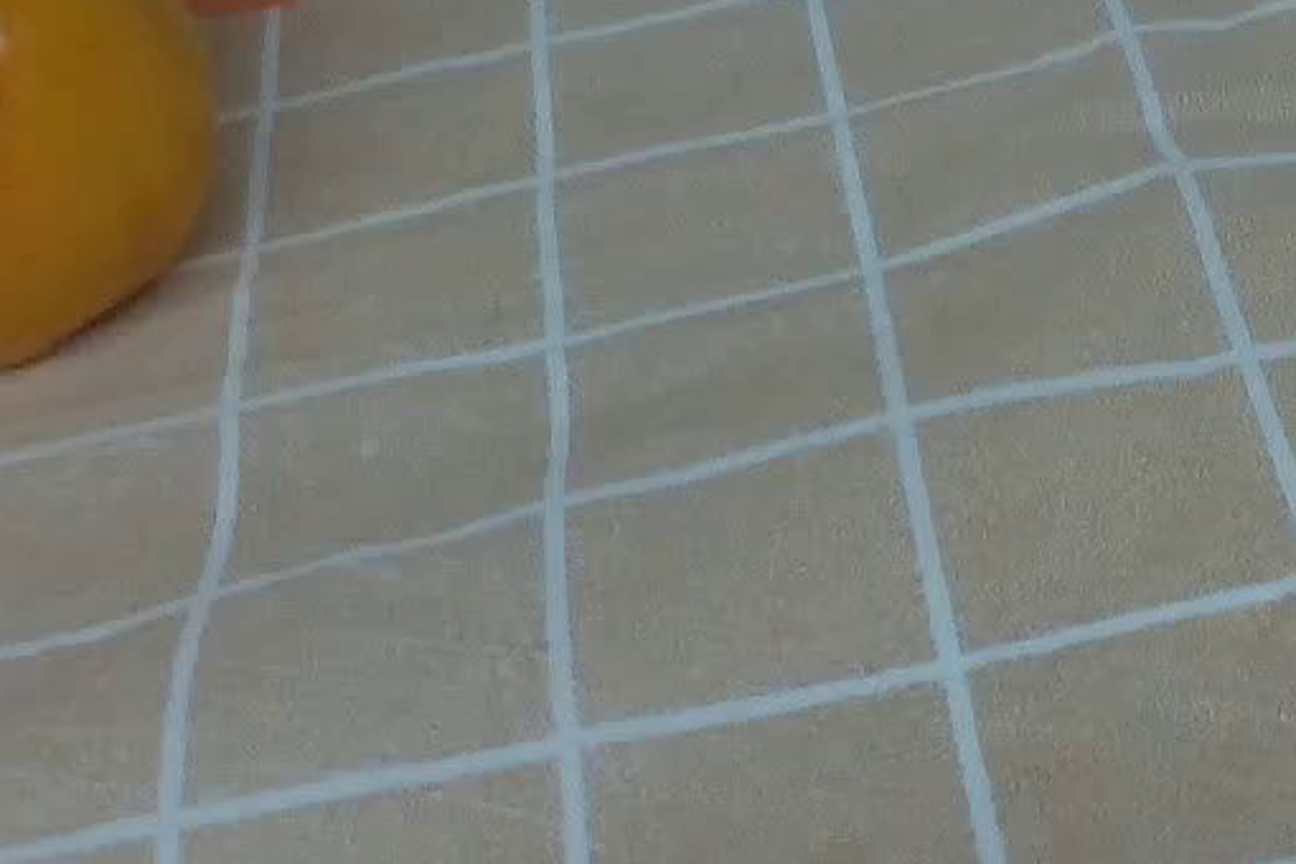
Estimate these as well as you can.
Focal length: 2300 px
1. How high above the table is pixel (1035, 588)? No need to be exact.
0 mm
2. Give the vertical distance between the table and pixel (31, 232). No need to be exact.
26 mm
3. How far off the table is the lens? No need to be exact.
218 mm
